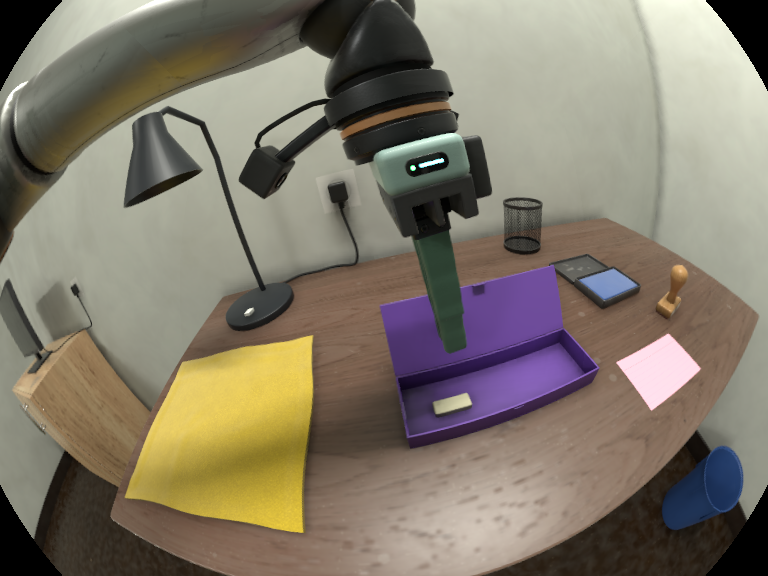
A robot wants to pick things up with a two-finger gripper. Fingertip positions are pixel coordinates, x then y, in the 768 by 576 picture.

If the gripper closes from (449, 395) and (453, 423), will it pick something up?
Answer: Yes

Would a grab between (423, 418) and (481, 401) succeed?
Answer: Yes

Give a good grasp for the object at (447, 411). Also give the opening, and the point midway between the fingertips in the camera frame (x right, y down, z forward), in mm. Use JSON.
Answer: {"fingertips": [[447, 393], [457, 424]], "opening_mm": 38, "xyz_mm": [65, 115, 225]}

